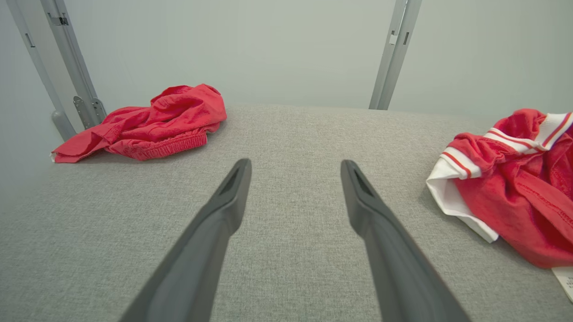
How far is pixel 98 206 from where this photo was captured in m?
0.227

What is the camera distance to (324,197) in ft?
0.817

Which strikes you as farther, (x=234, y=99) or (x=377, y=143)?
(x=234, y=99)

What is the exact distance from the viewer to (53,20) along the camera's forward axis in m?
0.593

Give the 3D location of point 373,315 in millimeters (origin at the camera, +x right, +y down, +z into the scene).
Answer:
(65, 116, 169)

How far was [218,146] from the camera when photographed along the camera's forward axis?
0.318 metres

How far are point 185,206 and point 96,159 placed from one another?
0.166m

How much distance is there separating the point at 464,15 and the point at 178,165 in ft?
2.828

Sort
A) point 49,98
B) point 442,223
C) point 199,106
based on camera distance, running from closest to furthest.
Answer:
point 442,223 < point 199,106 < point 49,98

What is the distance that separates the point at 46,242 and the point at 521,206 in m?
0.430

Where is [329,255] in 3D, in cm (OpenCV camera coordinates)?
(3.8, 8.3, 20.0)

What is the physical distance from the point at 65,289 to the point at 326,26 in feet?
2.465

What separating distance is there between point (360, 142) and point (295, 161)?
11.5 centimetres

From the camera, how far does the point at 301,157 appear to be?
0.999 ft

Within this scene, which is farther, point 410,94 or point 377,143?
point 410,94

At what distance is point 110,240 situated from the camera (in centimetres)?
19.9

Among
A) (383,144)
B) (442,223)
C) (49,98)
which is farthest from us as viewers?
(49,98)

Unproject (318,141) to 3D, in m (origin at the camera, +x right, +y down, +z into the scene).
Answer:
(0.047, -0.029, 0.338)

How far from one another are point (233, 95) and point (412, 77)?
606mm

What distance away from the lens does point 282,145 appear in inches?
12.82

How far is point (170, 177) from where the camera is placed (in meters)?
0.263

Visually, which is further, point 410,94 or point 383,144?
point 410,94

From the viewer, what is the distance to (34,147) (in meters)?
0.584
